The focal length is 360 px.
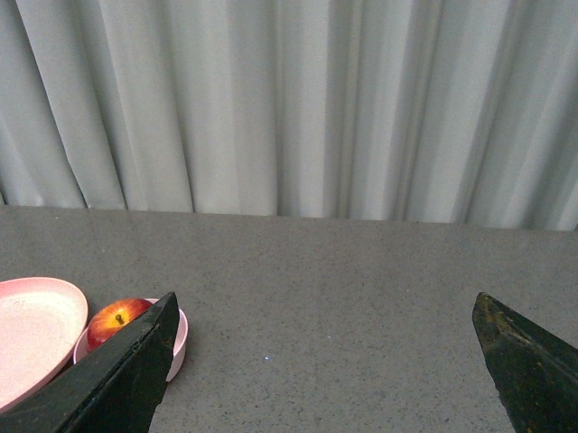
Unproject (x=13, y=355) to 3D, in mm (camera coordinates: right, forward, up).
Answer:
(-338, 436, -165)

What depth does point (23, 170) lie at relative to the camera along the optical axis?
2.353 ft

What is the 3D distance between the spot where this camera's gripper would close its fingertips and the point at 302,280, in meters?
0.459

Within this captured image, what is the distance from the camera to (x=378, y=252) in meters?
0.622

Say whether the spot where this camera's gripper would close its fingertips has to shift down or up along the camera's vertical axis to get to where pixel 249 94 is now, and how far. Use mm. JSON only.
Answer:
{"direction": "up", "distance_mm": 239}

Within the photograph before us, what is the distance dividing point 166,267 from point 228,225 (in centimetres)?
15.2

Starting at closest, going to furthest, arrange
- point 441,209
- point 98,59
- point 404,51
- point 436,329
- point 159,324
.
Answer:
point 159,324
point 436,329
point 404,51
point 98,59
point 441,209

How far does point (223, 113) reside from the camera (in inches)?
25.01

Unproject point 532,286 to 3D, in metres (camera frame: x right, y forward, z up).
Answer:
(0.370, 0.544, -0.100)

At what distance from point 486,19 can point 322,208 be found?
40.8 centimetres

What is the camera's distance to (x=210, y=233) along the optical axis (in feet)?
2.214

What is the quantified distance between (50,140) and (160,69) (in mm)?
273

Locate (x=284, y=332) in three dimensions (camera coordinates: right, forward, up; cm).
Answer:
(-0.6, 46.5, -14.5)

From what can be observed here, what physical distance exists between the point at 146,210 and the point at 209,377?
1.464 ft

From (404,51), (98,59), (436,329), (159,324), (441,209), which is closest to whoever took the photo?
(159,324)

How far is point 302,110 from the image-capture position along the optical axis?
2.082 feet

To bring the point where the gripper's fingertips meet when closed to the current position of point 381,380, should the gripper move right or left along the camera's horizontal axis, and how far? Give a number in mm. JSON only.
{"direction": "right", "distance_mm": 96}

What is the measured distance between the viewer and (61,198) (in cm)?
75.1

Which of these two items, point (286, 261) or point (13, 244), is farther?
point (13, 244)

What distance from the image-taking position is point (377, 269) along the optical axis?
57.9 cm

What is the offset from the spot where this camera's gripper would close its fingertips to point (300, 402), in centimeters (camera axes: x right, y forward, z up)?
(0.4, 28.2, -17.2)

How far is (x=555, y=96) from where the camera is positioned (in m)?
0.574

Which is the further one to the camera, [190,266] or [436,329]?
[190,266]

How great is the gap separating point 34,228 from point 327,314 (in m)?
0.596

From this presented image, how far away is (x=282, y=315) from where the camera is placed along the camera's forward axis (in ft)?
1.615

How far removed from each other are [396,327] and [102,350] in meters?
0.451

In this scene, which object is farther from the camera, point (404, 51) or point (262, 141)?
point (262, 141)
